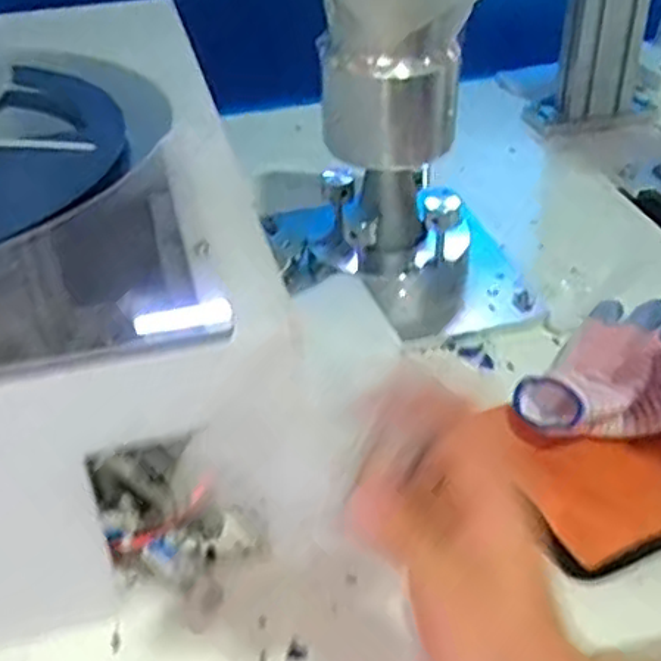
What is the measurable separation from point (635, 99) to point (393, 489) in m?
0.84

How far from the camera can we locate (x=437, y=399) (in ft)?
1.08

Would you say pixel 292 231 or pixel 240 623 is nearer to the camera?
pixel 240 623

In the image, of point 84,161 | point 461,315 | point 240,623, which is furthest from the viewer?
point 461,315

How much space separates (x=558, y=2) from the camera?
0.95 m

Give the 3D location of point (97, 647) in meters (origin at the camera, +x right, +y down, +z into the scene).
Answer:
(-0.135, 0.184, 0.505)

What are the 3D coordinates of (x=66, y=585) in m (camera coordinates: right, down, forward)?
(-0.219, 0.211, 0.718)

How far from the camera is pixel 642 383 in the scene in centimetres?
59.9

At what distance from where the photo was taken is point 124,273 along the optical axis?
671mm

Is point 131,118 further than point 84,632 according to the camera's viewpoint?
Yes

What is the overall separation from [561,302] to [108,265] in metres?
0.37

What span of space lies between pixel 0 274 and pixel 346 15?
1.075ft

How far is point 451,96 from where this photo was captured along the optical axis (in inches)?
25.82

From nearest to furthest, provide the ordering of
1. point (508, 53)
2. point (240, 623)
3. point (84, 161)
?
point (240, 623) → point (84, 161) → point (508, 53)

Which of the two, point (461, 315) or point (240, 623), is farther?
point (461, 315)

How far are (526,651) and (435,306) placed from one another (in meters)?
0.41

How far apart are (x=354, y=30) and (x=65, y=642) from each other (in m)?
0.44

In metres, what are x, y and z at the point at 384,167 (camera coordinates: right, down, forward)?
(0.044, -0.132, 0.688)

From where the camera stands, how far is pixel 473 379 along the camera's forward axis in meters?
0.66

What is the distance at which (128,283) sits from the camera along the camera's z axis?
673mm

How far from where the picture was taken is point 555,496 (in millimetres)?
549

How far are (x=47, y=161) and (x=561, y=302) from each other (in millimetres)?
418

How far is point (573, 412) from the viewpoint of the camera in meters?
0.56
